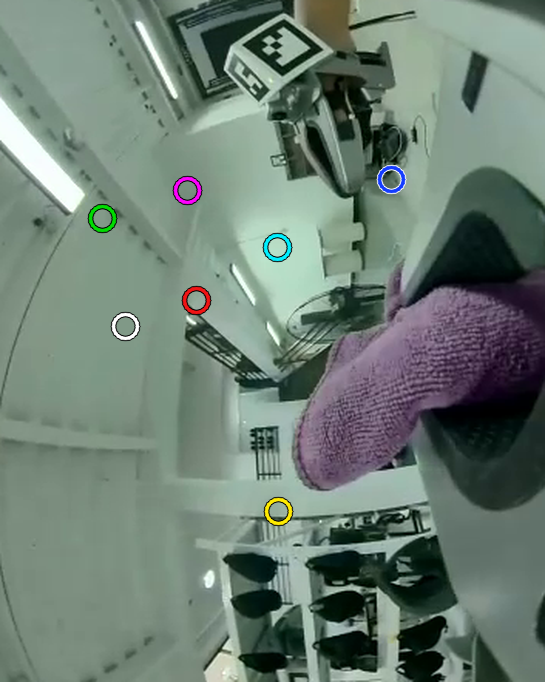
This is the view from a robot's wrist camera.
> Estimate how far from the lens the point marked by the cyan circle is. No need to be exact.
around 407 centimetres
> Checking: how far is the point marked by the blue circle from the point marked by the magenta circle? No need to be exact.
around 282 centimetres
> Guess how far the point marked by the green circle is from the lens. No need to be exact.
around 175 centimetres
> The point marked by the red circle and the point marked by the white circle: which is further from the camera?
the point marked by the red circle
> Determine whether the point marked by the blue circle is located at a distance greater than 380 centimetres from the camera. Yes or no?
no
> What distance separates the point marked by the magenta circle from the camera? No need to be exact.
around 301 centimetres
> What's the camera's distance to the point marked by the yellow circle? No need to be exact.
around 139 centimetres
